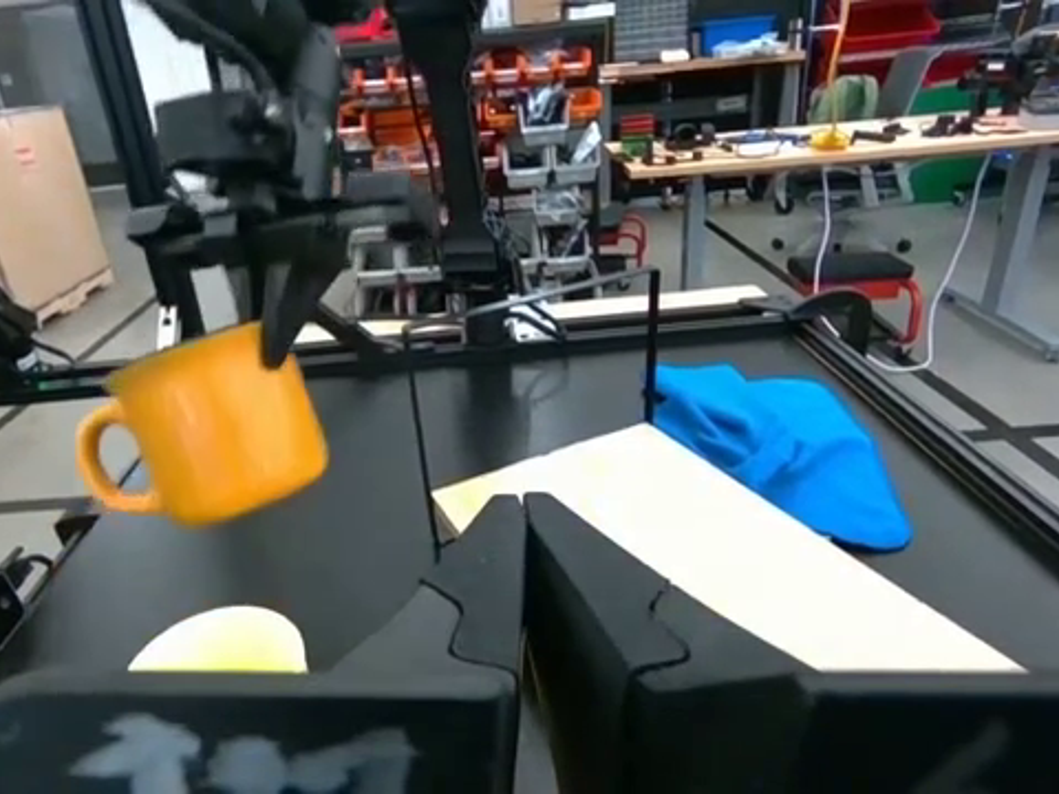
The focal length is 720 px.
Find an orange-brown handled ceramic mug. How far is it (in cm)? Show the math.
Location: (208, 426)
Opposite edges: (165, 349), (226, 520)
Size in the image = sqrt((226 - 165)**2 + (520 - 349)**2) = 182 px
Physical size ~ 9.5 cm
Distance = focal length * physical size / size in the image = 720 * 9.5 / 182 = 37.6 cm
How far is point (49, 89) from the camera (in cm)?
438.2
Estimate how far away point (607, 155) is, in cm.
227.9
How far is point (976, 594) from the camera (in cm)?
45.2
